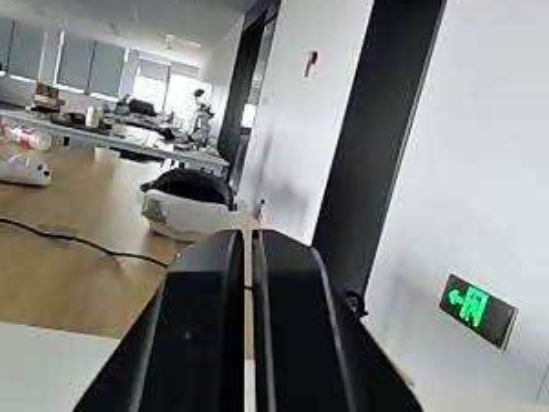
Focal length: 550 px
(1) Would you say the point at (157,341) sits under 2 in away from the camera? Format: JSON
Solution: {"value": false}
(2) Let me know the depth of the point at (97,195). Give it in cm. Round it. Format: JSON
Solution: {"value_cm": 112}
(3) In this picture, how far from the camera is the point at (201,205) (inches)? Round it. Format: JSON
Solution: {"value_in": 37}
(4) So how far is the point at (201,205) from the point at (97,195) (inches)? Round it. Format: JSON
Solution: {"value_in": 11}
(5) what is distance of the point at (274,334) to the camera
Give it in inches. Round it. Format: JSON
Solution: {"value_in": 3}
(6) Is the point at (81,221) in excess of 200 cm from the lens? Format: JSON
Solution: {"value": false}
